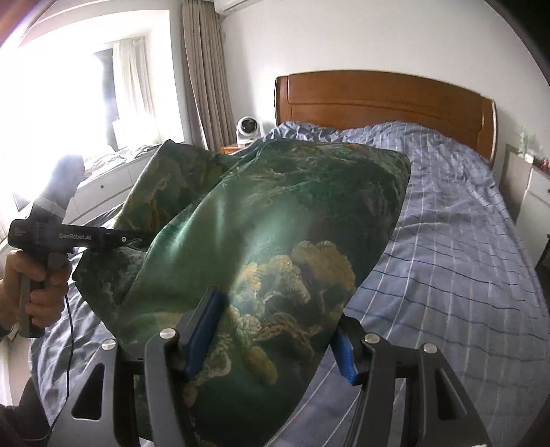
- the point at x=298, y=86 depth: 1.37 meters
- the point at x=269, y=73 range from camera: 1.52 meters
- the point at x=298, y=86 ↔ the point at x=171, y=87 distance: 1.28 meters
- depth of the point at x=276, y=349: 0.08 meters
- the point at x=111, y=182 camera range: 1.48 meters
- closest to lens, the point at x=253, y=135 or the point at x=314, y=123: The point at x=314, y=123
